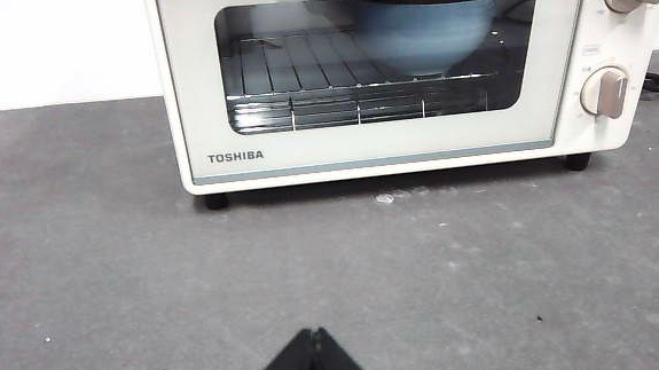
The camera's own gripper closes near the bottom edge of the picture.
how far is the hand from the oven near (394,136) at the finger tips
[centimeters] Round it. Tell me briefly.
30 cm in a straight line.
how far is the hand from the bowl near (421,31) at the finger tips
[centimeters] Round it. Tell me briefly.
30 cm in a straight line.
